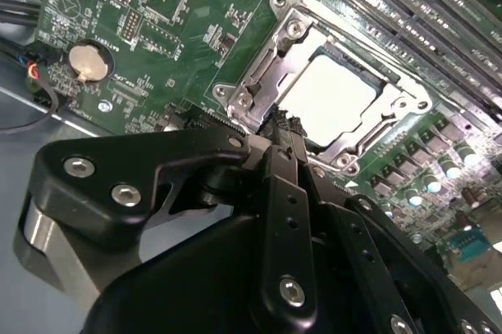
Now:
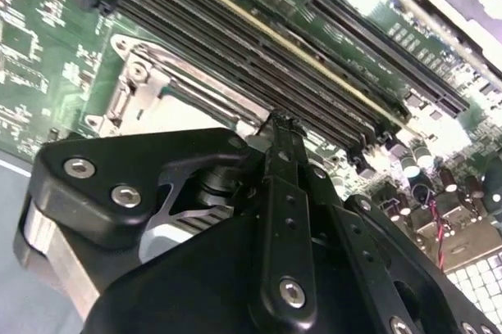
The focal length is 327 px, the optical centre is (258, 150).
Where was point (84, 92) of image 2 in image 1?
[220, 59]
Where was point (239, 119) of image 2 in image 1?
[388, 83]
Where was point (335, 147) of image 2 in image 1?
[475, 114]
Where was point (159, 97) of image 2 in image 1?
[310, 58]
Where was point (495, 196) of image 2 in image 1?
out of view
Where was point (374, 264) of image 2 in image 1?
on the gripper
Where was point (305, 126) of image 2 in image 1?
[453, 89]
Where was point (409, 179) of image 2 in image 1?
out of view
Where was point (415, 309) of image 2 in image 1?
on the gripper
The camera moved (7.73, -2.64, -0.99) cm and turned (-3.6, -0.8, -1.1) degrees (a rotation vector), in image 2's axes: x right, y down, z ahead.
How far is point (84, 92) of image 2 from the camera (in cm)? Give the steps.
Same point in image 1: (220, 59)
Lens distortion: small
Without the rotation = (220, 59) rotated by (3.6, 0.8, 1.1) degrees = (226, 36)
Shift in x = 226 - 84 = 142 px
Pixels from centre = 226 - 258 = -32 px
Depth = (focal length * move right - pixels from centre * move ahead) / shift = (327 * 7.73 - (-32) * (-0.99)) / 142 = (2527.71 - 31.68) / 142 = 2496.03 / 142 = 17.6 cm
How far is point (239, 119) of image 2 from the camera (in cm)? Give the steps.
Same point in image 1: (388, 83)
Lens distortion: small
Without the rotation = (388, 83) rotated by (3.6, 0.8, 1.1) degrees = (397, 63)
Shift in x = 397 - 239 = 158 px
Pixels from centre = 397 - 258 = 139 px
Depth = (focal length * move right - pixels from centre * move ahead) / shift = (327 * 7.73 - 139 * (-0.99)) / 158 = (2527.71 - (-137.61)) / 158 = 2665.32 / 158 = 16.9 cm
